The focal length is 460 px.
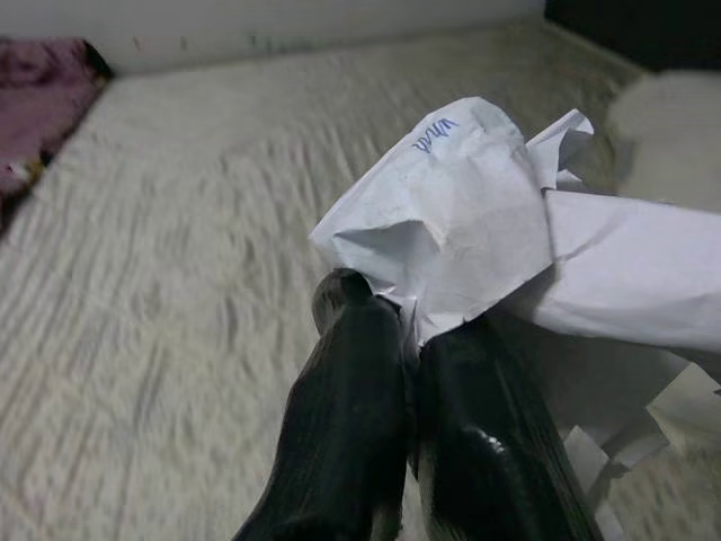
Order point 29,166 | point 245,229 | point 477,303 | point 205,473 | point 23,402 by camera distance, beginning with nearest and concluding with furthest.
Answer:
point 477,303 → point 205,473 → point 23,402 → point 245,229 → point 29,166

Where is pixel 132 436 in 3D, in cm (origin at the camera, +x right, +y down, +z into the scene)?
(-22.2, 16.5, 44.4)

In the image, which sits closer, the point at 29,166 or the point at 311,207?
the point at 311,207

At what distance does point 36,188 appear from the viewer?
821 mm

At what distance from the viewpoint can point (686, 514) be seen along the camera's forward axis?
35.8 cm

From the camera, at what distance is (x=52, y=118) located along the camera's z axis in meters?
0.965

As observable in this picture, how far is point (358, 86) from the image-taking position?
102.6 cm

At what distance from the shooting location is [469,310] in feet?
0.228

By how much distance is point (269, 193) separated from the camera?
2.422ft

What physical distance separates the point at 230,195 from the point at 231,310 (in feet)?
0.843

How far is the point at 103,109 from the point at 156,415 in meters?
0.870

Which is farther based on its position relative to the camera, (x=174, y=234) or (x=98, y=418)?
(x=174, y=234)

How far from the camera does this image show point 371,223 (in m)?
0.082

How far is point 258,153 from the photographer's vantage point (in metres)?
0.837

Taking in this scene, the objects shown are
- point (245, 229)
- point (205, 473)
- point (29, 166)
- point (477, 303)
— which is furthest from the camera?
point (29, 166)

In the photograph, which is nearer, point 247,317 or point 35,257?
point 247,317

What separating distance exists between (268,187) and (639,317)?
0.725 m

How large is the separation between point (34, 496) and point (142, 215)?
427 mm

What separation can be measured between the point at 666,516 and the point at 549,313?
1.304 ft

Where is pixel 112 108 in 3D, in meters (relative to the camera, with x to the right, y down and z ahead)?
(-0.571, -0.364, 1.051)

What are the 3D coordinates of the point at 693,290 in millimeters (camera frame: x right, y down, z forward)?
(46, 3, 63)

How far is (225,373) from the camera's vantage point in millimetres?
488
